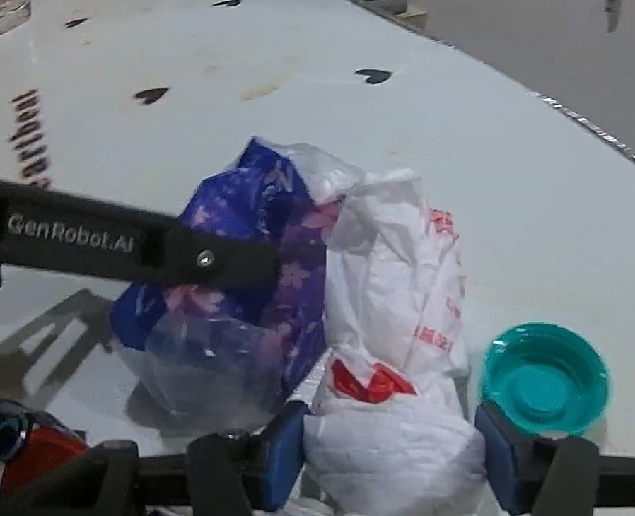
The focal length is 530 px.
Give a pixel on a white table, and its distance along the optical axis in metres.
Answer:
(633, 245), 0.246 metres

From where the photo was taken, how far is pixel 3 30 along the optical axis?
58.0 cm

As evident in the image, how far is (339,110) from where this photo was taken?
0.350m

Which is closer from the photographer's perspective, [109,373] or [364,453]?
[364,453]

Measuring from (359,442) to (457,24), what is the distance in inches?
46.05

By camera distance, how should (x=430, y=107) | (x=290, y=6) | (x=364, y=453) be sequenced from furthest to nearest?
(x=290, y=6), (x=430, y=107), (x=364, y=453)

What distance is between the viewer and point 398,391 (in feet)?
0.420

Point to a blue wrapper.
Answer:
(237, 302)

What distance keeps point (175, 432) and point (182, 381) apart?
2.4 cm

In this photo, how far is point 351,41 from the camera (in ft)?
1.448

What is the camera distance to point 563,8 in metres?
0.820

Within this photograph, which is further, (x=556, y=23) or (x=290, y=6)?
(x=556, y=23)

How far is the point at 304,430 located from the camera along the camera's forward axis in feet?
0.408

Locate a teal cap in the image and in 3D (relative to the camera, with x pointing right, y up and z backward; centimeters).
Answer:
[545,379], at (8.8, -4.7, -18.6)

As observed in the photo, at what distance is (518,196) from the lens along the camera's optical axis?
27.8 cm

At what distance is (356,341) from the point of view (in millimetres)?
139

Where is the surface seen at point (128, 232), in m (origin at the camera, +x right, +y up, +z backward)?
(-0.055, 0.008, -0.146)

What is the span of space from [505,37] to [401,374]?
1.048 m

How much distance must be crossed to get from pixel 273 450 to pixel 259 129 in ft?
0.882

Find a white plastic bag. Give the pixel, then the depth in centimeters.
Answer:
(397, 302), 13.9 centimeters

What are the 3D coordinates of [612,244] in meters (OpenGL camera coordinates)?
(0.155, 0.008, -0.247)
